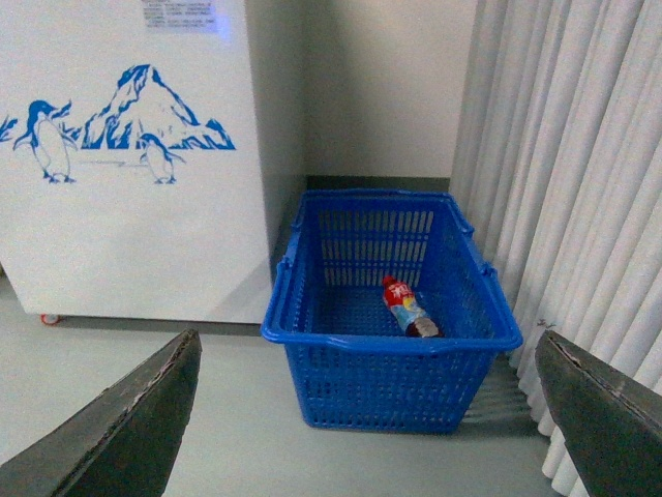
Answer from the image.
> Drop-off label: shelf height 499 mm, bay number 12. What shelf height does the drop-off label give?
499 mm
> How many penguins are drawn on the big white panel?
Two penguins are drawn on it.
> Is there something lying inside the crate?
Yes, a single item is lying inside it.
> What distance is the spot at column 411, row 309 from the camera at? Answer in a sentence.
From where the picture was taken, the spot at column 411, row 309 is about 0.827 m away.
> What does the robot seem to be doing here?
It seems to be picking an item out of a blue crate or placing one into it.
